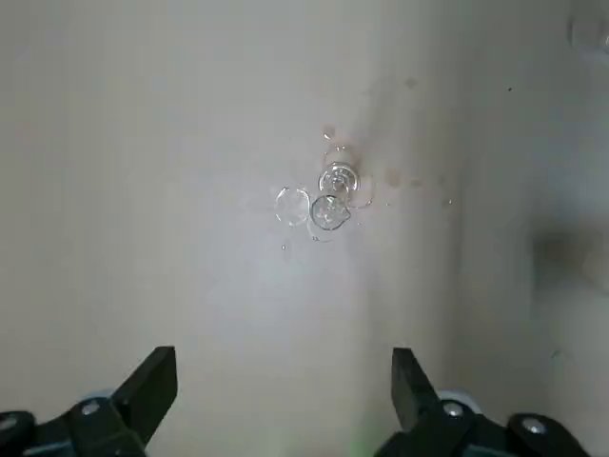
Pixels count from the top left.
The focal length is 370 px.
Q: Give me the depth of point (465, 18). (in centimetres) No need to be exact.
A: 47 cm.
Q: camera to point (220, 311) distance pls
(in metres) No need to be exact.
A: Looks like 0.61 m.
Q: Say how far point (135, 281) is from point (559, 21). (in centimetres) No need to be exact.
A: About 71 cm.
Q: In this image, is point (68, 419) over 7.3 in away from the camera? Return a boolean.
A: False
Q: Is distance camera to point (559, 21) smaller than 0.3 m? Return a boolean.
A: False
